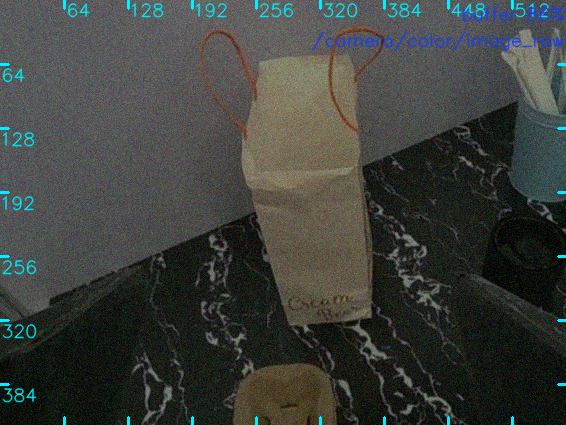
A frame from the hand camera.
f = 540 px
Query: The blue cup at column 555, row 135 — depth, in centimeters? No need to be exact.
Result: 69cm
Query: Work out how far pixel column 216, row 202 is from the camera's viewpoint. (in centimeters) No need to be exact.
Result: 84cm
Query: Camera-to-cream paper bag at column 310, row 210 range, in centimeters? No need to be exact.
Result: 55cm
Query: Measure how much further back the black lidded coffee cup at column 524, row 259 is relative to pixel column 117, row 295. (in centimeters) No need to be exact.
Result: 50cm
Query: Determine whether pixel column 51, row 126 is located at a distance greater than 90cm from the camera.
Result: Nope
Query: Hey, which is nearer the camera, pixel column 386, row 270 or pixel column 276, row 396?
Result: Pixel column 276, row 396
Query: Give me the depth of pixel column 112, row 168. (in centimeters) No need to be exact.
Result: 73cm
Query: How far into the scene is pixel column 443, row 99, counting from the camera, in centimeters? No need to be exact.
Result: 87cm
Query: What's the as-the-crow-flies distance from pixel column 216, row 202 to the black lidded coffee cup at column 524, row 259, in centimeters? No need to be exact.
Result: 45cm
